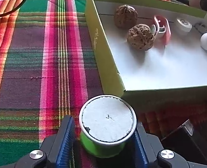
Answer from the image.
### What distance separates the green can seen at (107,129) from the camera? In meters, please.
0.100 meters.

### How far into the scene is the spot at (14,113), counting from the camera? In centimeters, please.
12.4 centimeters.

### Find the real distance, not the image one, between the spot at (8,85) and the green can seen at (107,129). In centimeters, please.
9.3 centimeters.

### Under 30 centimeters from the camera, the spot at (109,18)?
Yep.

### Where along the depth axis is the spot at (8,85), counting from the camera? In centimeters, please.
13.6 centimeters.

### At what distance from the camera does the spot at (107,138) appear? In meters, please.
0.096 meters.

